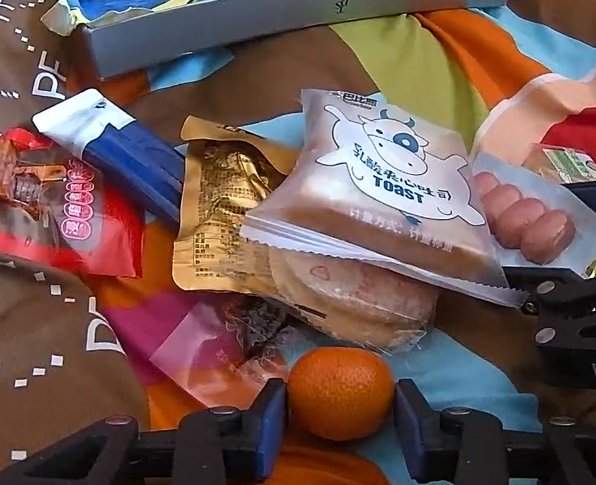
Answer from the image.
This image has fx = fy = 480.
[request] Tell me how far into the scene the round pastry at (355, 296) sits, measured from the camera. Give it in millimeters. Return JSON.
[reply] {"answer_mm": 165}
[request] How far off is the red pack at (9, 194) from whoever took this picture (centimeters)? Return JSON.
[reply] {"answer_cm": 17.9}
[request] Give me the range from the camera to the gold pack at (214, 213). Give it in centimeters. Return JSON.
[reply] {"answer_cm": 20.1}
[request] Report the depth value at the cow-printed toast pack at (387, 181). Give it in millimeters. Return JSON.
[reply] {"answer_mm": 190}
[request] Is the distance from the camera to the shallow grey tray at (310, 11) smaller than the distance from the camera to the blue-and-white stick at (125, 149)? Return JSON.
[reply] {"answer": false}
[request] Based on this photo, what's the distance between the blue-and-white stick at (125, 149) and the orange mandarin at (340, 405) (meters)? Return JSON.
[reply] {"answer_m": 0.157}
